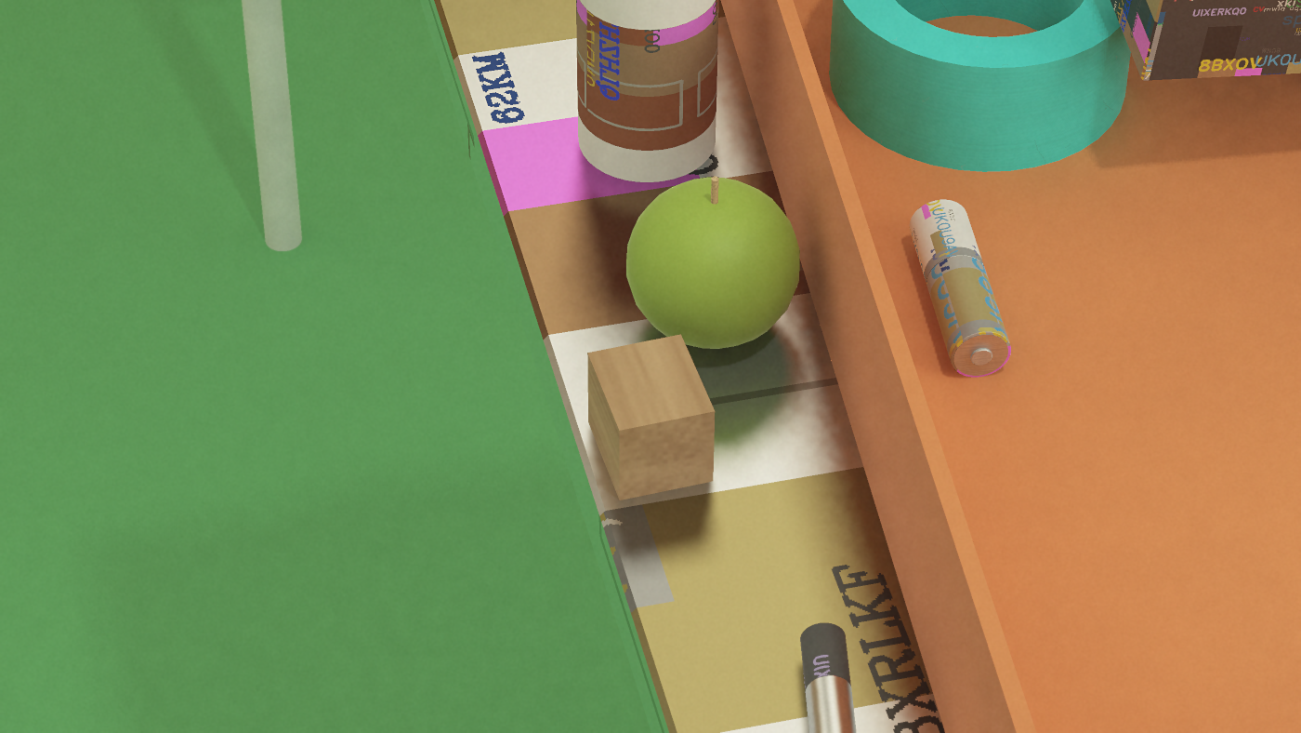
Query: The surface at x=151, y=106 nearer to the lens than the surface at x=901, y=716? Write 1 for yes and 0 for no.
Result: 0
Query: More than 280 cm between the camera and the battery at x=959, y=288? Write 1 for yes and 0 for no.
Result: 0
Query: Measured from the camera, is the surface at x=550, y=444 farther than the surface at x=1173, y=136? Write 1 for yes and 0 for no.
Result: 1
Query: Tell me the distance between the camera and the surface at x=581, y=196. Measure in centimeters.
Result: In camera coordinates, the surface at x=581, y=196 has a depth of 122.3 cm.
